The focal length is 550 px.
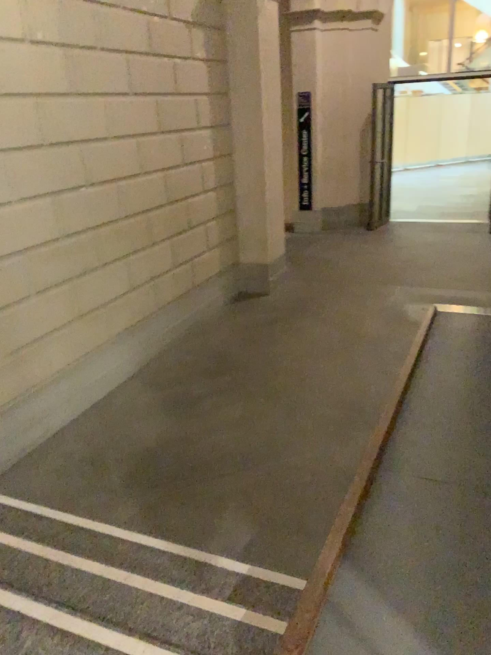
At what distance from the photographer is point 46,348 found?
3.47 m

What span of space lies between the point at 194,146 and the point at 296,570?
381cm

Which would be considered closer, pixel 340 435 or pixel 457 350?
pixel 340 435

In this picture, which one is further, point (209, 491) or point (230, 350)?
point (230, 350)

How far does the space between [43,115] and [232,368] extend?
87.5 inches

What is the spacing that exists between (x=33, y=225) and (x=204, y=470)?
5.73ft

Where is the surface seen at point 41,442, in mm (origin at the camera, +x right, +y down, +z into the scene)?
(-1290, 734, 3436)

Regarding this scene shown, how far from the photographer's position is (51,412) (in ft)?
11.6

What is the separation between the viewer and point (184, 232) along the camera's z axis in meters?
4.97

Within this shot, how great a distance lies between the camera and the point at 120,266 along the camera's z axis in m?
4.11

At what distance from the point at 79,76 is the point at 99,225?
942 mm

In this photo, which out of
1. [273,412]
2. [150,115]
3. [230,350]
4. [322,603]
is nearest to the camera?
[322,603]

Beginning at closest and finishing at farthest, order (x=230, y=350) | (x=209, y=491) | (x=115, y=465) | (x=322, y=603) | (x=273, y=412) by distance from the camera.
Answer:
(x=322, y=603), (x=209, y=491), (x=115, y=465), (x=273, y=412), (x=230, y=350)

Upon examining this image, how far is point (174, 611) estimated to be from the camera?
6.35 feet

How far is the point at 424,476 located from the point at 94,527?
1.55 metres

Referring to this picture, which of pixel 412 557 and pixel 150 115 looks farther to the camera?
pixel 150 115

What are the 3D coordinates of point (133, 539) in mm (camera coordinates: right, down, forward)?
(-513, 968, 2473)

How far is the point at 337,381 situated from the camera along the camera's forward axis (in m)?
4.05

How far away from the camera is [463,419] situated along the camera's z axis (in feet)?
9.88

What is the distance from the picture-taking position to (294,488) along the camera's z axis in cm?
293

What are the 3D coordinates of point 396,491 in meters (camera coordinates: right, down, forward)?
(0.65, 0.72, 2.38)

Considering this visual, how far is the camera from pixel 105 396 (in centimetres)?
401

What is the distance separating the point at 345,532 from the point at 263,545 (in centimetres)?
59
